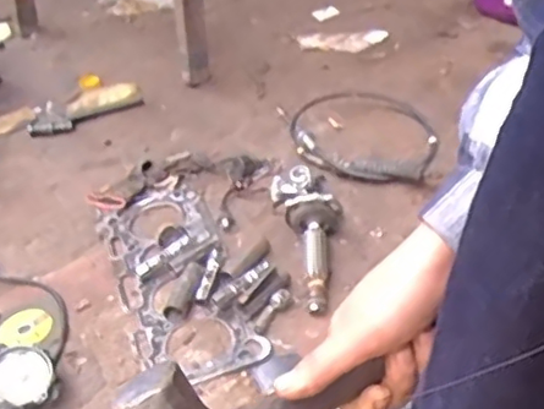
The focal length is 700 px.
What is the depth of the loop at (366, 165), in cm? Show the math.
Edge pixels: (290, 121), (438, 150)
True size ≈ 22.8 cm
Apparent size = √((438 − 290)² + (150 − 121)²) = 151 px
Depth = focal length × true size ÷ apparent size = 700 × 22.8 ÷ 151 = 105.7 cm
